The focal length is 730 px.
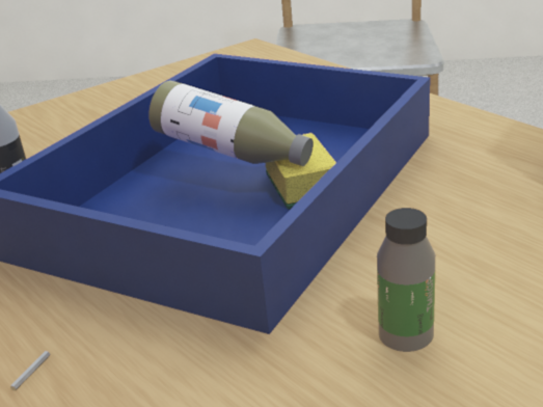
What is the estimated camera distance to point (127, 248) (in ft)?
2.043

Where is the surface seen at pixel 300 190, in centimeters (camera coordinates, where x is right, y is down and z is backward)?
(3.0, -1.3, -74.4)

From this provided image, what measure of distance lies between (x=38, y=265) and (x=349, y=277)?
284 millimetres

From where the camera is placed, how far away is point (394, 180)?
79.3 centimetres

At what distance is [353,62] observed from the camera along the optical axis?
73.01 inches

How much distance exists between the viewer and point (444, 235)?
2.260 ft

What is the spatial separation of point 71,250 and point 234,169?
238 millimetres

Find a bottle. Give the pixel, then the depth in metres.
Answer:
[406,281], 0.521 metres

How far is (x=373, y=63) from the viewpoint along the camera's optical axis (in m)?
1.836

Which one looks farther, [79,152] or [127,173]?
[127,173]

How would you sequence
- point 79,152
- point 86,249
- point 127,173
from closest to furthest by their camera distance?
point 86,249 < point 79,152 < point 127,173

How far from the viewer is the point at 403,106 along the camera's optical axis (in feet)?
2.559

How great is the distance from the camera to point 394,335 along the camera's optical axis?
1.805ft

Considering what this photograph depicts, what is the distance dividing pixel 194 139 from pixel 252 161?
6.7 centimetres

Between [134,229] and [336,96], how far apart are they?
0.390 metres

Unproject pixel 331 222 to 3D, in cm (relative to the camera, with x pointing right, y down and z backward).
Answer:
(5.4, 1.7, -66.1)

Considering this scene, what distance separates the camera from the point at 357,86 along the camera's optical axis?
34.97 inches
